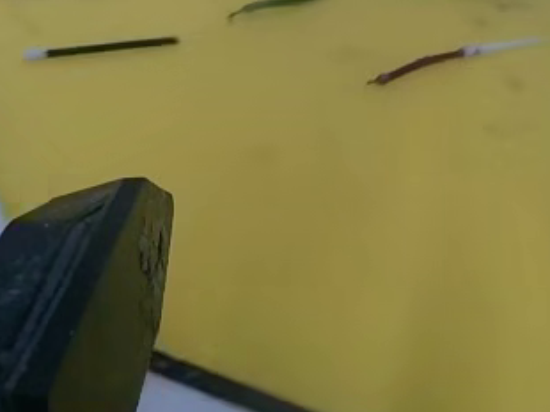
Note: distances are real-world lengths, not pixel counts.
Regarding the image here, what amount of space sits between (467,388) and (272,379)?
0.05 meters

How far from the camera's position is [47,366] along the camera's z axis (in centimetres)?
6.4

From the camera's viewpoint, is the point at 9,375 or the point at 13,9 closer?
the point at 9,375

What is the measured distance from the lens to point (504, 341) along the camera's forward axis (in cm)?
19.7

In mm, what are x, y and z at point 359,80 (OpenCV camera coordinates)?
(32, -48, 261)

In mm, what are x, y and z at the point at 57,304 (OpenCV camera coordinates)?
(-20, 9, 69)

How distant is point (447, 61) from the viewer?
274 mm

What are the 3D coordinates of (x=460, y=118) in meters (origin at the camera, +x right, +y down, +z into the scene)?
(0.069, -0.033, 0.253)

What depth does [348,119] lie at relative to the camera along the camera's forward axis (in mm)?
248

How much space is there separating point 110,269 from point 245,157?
15.9cm

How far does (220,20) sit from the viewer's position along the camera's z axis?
0.914 ft

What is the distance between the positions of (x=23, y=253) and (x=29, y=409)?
0.75 inches

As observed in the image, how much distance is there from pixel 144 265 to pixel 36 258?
0.056 feet

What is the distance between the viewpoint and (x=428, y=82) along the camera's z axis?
265mm

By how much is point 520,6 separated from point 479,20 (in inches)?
1.05

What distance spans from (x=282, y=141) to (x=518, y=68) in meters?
0.11

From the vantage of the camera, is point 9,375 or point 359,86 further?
point 359,86

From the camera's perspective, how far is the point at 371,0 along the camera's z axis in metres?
0.30

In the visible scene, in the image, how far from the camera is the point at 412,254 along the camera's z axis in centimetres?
21.3

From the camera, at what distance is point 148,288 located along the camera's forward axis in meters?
0.09
